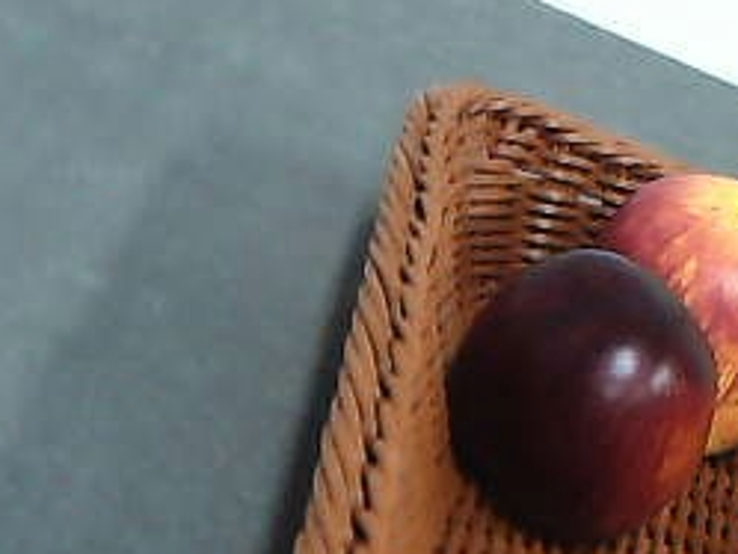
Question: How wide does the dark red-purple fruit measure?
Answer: Somewhere near 6.3 centimeters.

